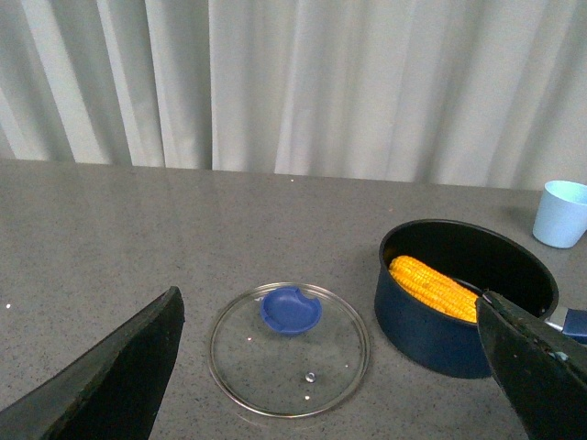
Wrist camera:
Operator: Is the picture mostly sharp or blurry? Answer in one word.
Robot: Sharp
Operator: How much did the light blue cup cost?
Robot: The photo can't show that.
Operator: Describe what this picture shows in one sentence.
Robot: A dark pot with a yellow corn cob in it sits on a brownish-grey surface beside a round lid with a blue knob, with a light blue cup at the right, a pale curtain behind and dark gripper fingers at the lower edges.
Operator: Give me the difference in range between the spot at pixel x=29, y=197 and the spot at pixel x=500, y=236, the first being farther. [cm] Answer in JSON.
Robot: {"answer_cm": 24.5}
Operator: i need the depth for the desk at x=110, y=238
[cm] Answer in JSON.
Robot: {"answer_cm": 55.1}
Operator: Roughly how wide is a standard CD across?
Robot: About 12 centimetres
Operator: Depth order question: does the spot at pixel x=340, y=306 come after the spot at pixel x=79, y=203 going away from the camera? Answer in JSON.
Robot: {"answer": false}
